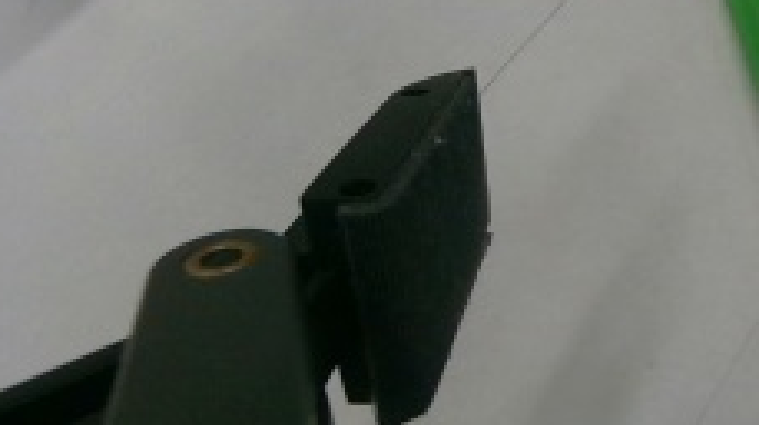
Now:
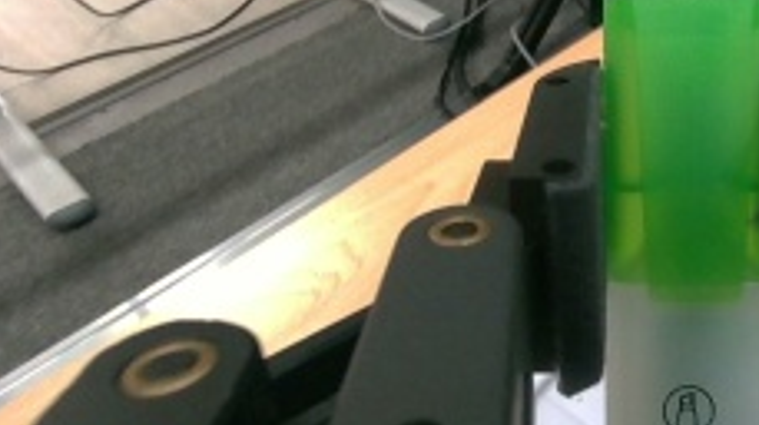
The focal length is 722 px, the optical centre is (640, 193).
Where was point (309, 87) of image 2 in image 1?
out of view
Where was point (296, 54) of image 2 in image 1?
out of view
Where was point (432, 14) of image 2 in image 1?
out of view
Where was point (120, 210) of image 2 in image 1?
out of view
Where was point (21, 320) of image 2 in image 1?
out of view
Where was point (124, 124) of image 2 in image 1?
out of view
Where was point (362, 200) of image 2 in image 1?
out of view
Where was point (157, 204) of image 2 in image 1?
out of view
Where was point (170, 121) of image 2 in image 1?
out of view
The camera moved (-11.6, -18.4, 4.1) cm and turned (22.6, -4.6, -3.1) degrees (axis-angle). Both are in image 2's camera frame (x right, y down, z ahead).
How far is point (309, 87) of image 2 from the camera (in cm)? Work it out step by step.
Same point in image 1: out of view, so can't triangulate
Estimated depth ≈ 149.4 cm
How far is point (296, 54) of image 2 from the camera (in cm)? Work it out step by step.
Same point in image 1: out of view, so can't triangulate
Estimated depth ≈ 158.1 cm
